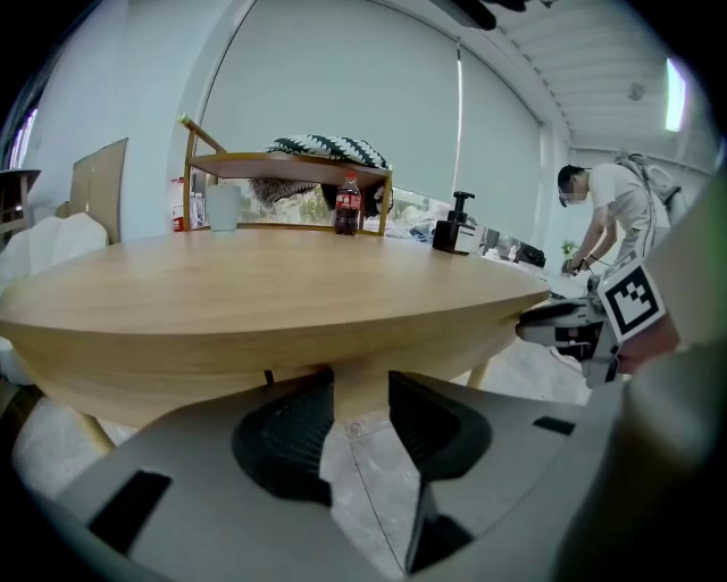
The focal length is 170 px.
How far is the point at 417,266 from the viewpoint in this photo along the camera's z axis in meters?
0.148

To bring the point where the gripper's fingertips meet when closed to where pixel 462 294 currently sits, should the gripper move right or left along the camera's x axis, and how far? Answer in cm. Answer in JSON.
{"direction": "right", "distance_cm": 4.9}

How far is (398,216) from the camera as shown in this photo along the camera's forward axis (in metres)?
1.230

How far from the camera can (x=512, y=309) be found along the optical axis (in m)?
0.104

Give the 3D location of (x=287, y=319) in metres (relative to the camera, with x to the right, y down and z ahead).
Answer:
(-0.022, 0.008, 0.048)

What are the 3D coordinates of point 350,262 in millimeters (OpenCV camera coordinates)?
(-9, -22, 130)

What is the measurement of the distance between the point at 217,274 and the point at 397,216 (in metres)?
1.328

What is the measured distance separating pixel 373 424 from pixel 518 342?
1.021m

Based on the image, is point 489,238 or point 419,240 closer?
point 419,240

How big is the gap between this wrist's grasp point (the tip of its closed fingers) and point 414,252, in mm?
161

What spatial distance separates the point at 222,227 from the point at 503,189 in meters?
2.147

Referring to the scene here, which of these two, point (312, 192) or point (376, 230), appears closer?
point (312, 192)

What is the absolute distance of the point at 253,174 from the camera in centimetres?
52.2

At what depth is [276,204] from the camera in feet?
2.271

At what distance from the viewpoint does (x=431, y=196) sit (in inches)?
42.96

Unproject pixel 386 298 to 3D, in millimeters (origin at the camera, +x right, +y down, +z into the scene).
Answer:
(10, 3, 72)

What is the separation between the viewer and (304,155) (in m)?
0.405

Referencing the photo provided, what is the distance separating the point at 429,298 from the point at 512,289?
10.9 centimetres

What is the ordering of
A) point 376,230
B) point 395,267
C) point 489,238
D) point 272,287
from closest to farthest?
point 272,287, point 395,267, point 376,230, point 489,238

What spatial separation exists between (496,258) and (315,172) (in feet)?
5.758

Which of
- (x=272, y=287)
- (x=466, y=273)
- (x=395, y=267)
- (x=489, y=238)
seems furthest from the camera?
(x=489, y=238)

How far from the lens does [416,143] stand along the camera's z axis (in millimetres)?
905

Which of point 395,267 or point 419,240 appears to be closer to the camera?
point 395,267

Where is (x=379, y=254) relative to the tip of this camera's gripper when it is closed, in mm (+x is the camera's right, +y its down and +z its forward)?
(12, -95, 77)

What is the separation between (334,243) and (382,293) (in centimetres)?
14.5

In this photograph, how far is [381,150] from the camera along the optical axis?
87.0cm

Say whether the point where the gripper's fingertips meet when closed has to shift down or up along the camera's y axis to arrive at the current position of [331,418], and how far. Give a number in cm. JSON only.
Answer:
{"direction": "down", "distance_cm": 2.5}
